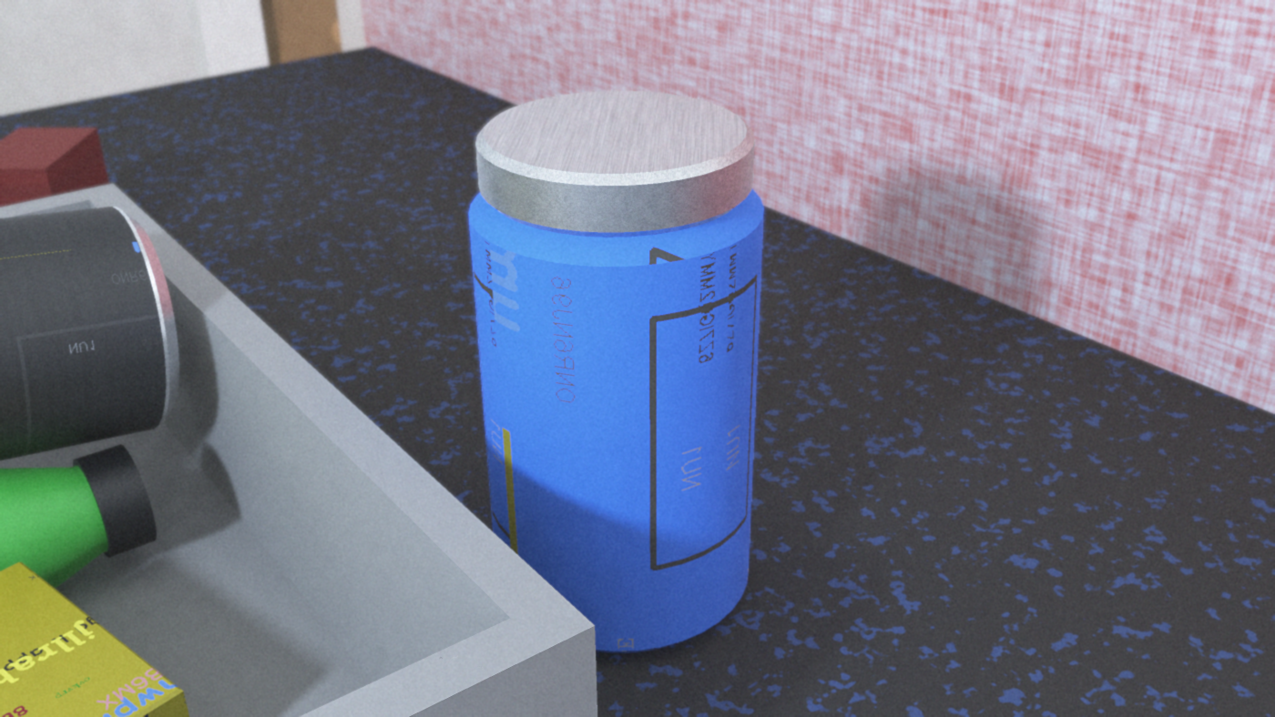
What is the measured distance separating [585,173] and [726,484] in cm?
9.4

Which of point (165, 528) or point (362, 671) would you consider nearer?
point (362, 671)

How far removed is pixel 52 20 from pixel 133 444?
94.66 inches

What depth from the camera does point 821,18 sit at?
0.56 m

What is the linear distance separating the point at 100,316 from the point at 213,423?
0.06 metres

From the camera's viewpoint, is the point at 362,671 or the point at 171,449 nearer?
the point at 362,671

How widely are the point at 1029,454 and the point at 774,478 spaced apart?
0.09 metres

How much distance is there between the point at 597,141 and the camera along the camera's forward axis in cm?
29.4

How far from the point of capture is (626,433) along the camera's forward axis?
0.30 metres

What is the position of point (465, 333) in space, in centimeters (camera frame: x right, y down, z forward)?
(-6.9, -1.0, 50.8)

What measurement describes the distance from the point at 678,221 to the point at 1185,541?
20.6 centimetres

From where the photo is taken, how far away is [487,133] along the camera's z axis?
300 millimetres

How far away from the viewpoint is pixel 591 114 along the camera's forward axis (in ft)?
1.02

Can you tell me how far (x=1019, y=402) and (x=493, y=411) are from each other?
22.3cm

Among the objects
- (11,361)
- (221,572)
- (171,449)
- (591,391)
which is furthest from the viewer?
(171,449)

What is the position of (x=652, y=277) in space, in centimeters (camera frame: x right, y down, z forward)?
(0.3, -1.8, 28.2)

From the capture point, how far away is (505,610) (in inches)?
9.53

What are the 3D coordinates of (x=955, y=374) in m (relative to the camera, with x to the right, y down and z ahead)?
(0.120, 0.006, 0.476)

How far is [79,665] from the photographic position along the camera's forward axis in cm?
29.1

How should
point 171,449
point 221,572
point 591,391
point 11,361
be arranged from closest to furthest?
point 591,391 → point 11,361 → point 221,572 → point 171,449

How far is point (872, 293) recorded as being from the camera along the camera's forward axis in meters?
0.54

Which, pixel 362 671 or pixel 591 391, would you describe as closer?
pixel 591 391

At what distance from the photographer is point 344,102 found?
2.585ft
